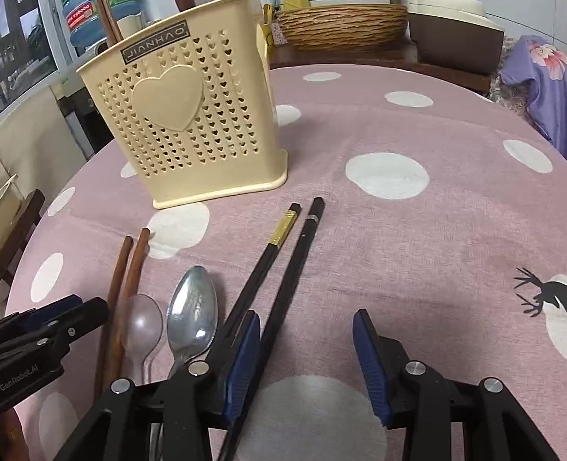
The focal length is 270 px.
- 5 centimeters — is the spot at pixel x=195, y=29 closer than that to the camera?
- No
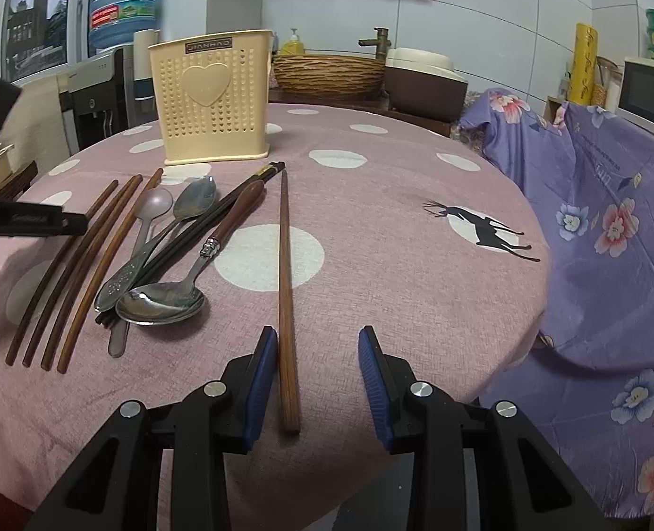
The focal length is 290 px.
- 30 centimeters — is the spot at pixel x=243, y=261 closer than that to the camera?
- Yes
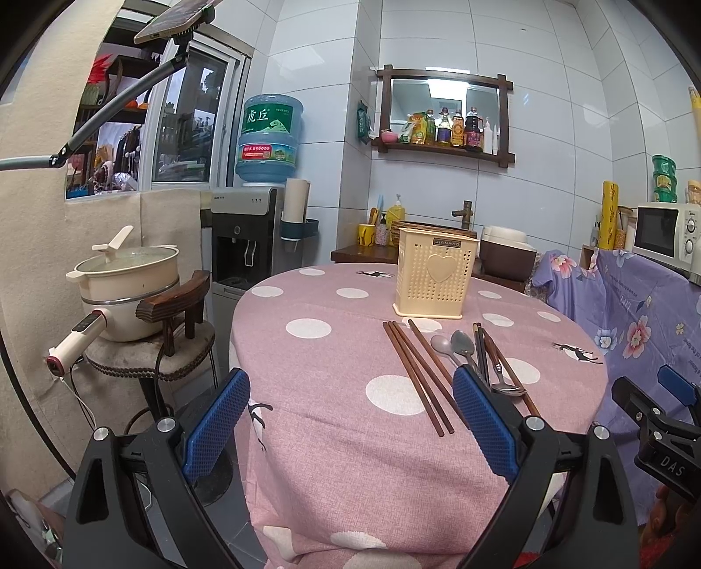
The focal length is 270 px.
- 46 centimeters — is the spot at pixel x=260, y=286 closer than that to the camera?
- No
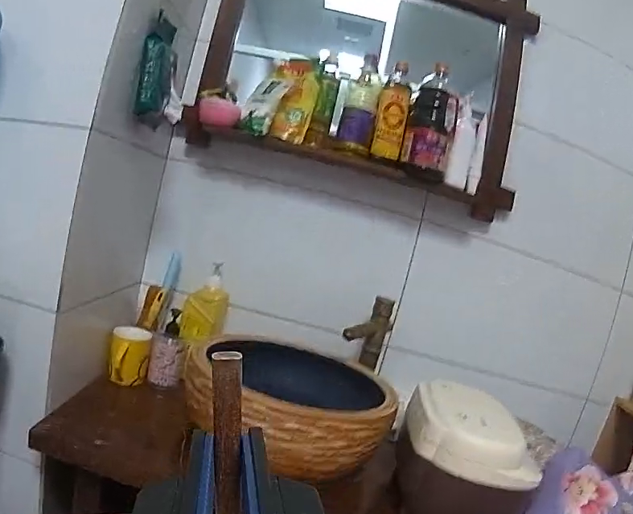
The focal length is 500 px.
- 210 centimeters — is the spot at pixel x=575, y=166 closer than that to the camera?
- Yes
